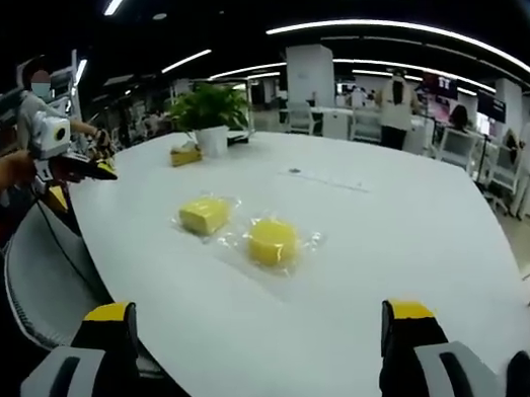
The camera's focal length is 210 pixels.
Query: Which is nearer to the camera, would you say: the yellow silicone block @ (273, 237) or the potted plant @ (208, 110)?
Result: The yellow silicone block is nearer the lens.
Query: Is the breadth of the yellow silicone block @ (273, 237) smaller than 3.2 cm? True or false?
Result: false
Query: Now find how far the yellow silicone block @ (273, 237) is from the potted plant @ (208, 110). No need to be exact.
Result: They're about 68 cm apart.
